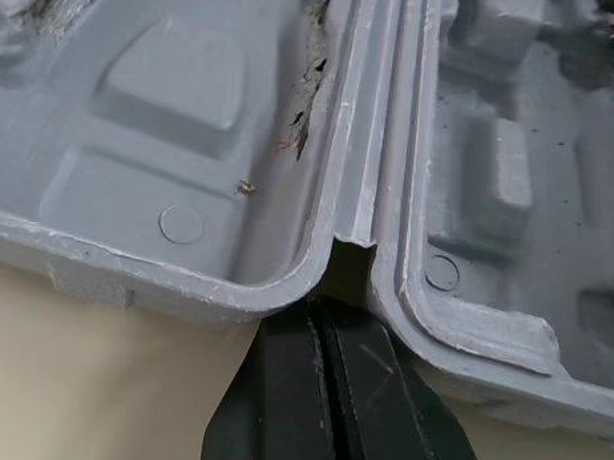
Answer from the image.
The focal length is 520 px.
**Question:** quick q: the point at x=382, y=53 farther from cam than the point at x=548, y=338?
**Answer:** Yes

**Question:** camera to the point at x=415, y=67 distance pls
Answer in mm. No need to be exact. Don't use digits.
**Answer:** One hundred four millimetres

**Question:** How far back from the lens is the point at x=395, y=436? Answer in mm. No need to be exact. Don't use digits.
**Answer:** Fifty-nine millimetres

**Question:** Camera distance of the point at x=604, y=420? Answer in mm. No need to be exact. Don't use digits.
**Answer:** Eighty millimetres

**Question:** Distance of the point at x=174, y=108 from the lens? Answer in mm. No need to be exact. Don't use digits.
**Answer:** One hundred four millimetres

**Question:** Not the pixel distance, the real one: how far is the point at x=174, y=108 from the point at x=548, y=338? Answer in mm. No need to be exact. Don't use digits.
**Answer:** Seventy-eight millimetres

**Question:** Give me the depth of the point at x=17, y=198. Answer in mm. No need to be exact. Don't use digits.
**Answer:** Ninety-one millimetres

